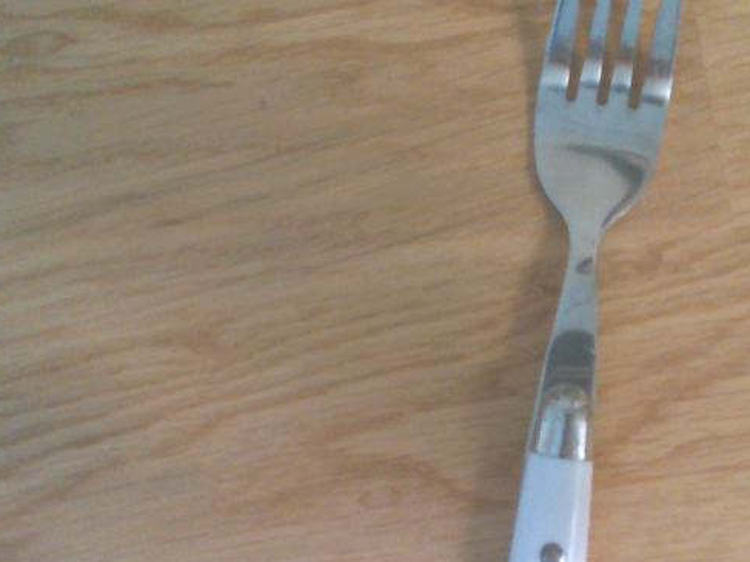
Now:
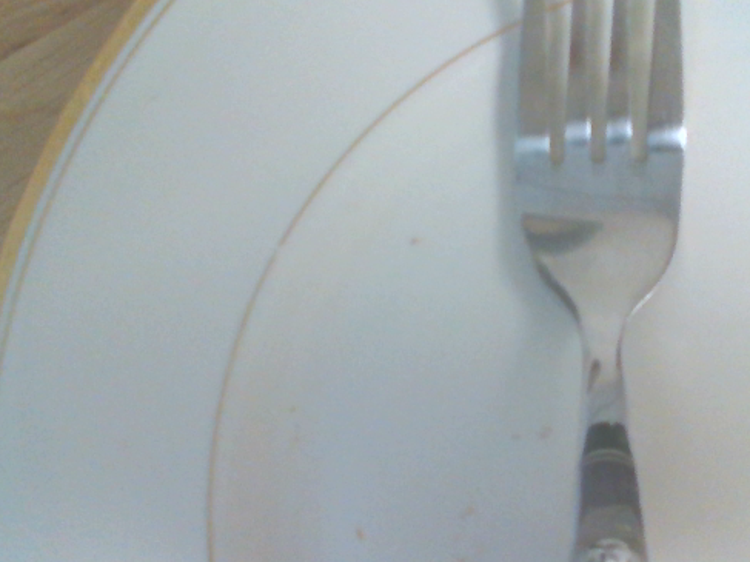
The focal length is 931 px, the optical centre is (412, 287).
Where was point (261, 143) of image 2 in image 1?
out of view
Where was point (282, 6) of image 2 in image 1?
out of view
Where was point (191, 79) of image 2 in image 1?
out of view
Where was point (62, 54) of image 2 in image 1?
out of view
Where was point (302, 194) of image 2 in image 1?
out of view
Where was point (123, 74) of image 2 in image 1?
out of view
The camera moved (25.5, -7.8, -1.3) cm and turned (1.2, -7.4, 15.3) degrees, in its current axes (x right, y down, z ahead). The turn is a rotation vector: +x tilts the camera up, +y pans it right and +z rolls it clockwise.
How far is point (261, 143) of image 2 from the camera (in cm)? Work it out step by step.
Match in image 1: out of view, so can't triangulate
Depth ≈ 15.8 cm
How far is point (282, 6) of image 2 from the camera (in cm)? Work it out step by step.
Match in image 1: out of view, so can't triangulate
Depth ≈ 15.5 cm
